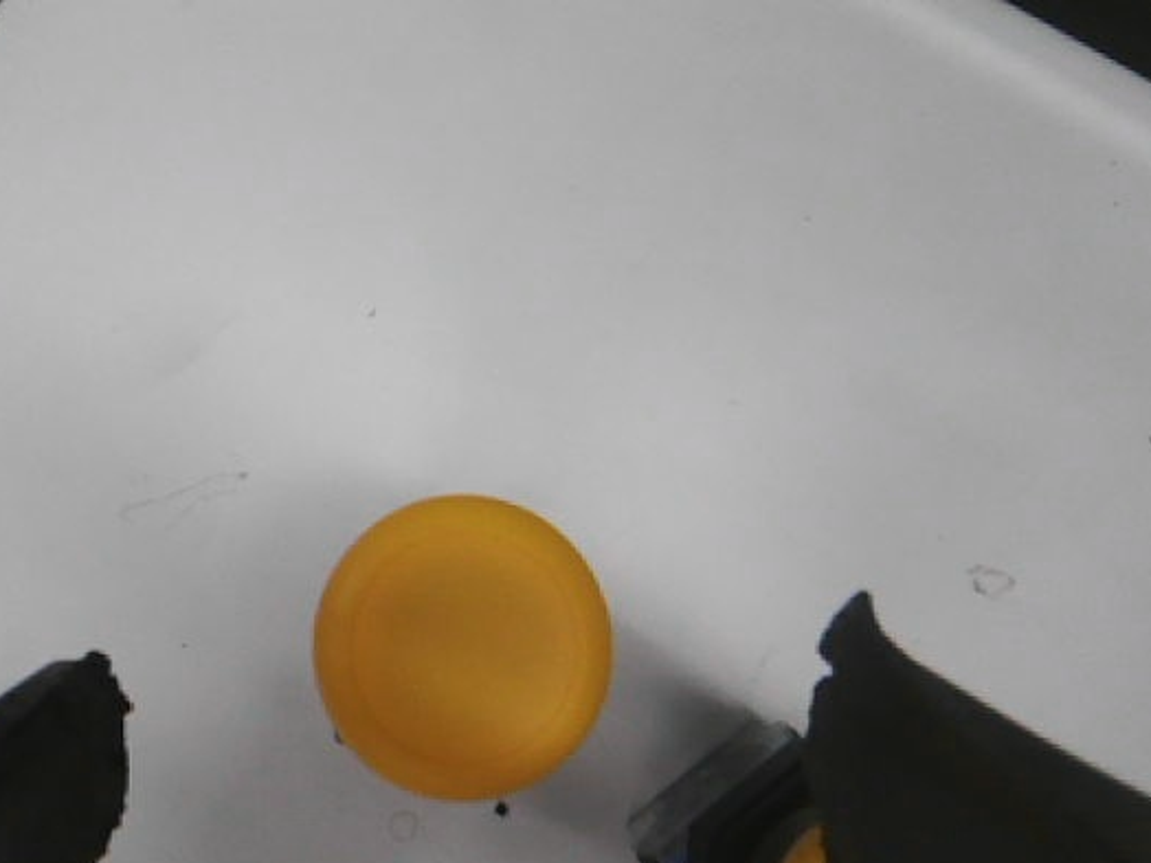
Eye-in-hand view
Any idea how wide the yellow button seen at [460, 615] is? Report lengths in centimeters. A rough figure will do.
4 centimeters
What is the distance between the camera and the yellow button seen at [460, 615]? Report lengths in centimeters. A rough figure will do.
14 centimeters
